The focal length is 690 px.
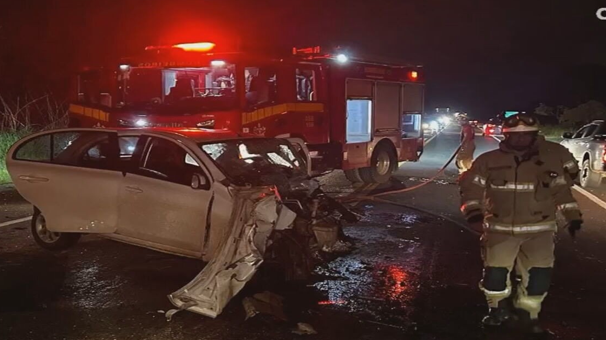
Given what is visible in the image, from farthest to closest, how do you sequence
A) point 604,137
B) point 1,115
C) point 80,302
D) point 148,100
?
point 1,115 > point 604,137 > point 148,100 > point 80,302

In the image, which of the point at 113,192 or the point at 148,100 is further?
the point at 148,100

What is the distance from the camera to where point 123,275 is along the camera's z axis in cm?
629

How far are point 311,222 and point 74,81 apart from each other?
7.32 m

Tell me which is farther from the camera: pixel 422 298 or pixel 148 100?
pixel 148 100

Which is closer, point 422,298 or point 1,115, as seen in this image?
point 422,298

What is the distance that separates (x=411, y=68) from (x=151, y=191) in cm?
1049

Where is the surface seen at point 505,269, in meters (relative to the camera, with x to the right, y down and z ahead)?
(1.40, 0.70, 4.93)

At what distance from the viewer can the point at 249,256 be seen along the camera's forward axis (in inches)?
214

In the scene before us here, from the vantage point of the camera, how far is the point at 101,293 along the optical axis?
570 cm

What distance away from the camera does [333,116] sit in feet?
41.5

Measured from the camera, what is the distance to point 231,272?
5.31m

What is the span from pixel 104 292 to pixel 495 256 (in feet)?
10.3

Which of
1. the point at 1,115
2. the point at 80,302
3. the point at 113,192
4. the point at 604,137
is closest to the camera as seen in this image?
the point at 80,302

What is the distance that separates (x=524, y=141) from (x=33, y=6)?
101 ft

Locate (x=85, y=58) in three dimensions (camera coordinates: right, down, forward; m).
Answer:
(-10.04, -5.13, 31.34)

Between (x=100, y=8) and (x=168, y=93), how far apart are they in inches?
905

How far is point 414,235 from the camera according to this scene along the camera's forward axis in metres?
8.67

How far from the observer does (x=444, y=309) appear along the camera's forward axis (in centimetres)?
554

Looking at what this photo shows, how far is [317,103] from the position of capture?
482 inches

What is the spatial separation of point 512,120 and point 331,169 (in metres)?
8.12

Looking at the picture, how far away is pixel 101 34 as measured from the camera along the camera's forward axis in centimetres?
3203

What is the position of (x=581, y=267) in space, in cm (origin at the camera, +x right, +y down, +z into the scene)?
(280, 98, 720)
